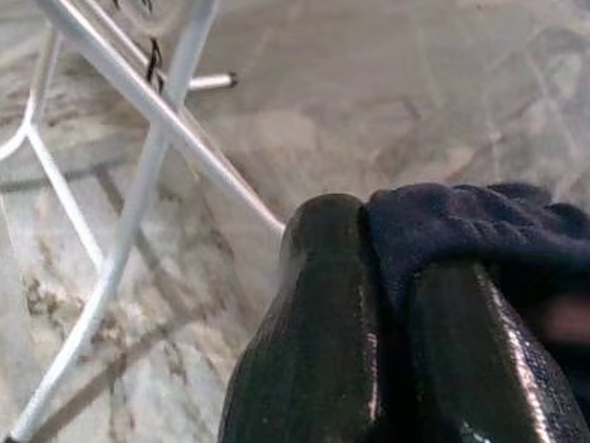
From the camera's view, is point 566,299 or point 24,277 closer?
point 566,299

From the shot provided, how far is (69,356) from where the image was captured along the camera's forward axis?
77.7 centimetres

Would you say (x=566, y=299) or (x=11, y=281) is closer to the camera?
(x=566, y=299)

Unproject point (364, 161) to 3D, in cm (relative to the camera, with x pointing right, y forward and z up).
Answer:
(12.9, 110.5, 10.9)

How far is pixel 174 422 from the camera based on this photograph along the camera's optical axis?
0.811 m

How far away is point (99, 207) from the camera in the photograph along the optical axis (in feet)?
3.398

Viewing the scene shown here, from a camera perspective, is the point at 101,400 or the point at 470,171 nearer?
the point at 101,400

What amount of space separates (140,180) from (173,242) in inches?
11.92

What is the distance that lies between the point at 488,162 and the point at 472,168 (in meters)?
0.040

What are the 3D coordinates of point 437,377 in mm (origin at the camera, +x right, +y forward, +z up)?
(14, 60, -16)

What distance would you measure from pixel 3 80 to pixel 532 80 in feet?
3.636

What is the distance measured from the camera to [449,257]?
0.073m

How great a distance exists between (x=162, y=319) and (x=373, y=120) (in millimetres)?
554

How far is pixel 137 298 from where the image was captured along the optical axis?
931 mm

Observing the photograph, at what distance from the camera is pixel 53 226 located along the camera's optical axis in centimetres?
102.1

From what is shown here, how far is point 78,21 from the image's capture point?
0.509 m

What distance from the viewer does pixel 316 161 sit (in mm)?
1101

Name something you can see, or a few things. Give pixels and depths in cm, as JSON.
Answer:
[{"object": "cloth", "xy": [571, 272], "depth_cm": 8.6}]
